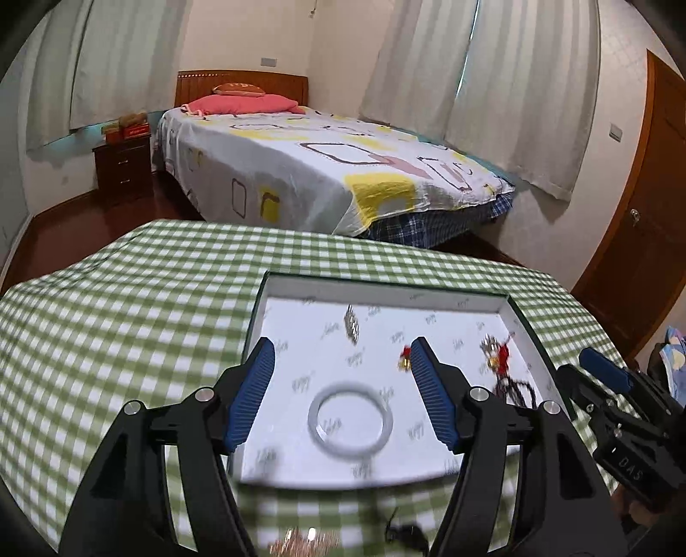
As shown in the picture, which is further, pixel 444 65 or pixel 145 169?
pixel 145 169

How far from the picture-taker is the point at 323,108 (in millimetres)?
2232

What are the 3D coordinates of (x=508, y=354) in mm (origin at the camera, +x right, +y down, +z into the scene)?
(195, 93, 259)

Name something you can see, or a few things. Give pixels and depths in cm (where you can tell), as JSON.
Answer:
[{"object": "pale bangle", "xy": [350, 419]}, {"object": "cloth", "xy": [129, 326], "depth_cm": 21.0}, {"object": "door", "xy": [643, 240]}, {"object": "nightstand", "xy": [124, 169]}, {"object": "shallow white box", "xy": [275, 283], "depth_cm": 28.4}, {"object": "bed", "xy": [326, 172], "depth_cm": 48.5}]

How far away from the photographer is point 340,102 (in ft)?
6.847

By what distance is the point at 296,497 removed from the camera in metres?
0.136

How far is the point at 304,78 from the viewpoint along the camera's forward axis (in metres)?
2.160

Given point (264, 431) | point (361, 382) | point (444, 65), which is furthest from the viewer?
point (444, 65)

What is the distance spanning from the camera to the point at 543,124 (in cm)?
101.2

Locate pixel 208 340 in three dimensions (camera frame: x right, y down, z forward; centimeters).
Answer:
(-13.2, 6.2, 22.9)

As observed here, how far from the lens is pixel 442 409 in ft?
0.246

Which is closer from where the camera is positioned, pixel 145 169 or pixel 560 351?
pixel 560 351

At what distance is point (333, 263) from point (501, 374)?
280 mm

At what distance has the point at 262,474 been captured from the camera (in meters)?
0.144

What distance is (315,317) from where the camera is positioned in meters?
0.280

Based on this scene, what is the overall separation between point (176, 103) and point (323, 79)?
1423 millimetres

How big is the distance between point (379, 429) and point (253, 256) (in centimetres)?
29.0

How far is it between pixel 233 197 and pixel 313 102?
2.180 metres
